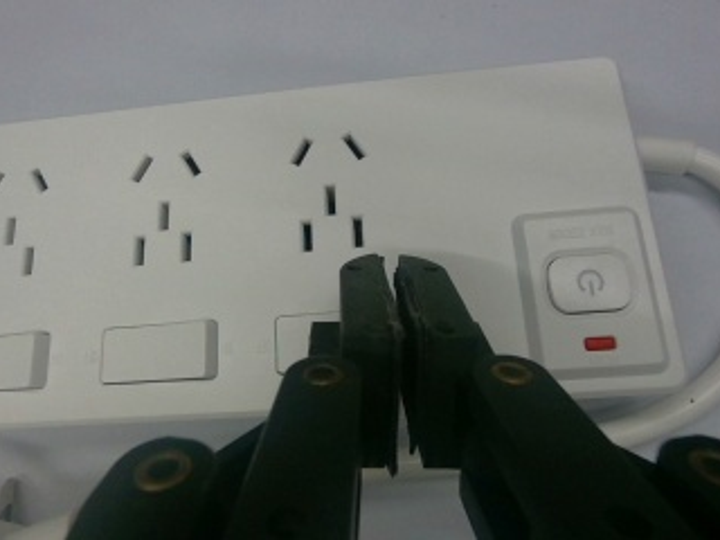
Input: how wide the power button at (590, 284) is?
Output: about 1.7 centimetres
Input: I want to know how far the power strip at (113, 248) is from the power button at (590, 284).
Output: about 11.7 centimetres
